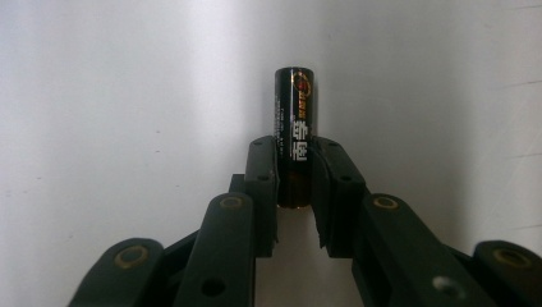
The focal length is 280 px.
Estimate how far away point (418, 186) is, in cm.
11.5
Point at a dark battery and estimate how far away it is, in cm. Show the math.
Location: (294, 78)
Opposite edges: (294, 67), (294, 207)
Span in the image = 207 - 67 = 140 px
True span: about 4.3 cm
Depth = focal length * true span / span in the image = 280 * 4.3 / 140 = 8.6 cm
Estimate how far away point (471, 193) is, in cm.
11.7
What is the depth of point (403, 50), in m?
0.111
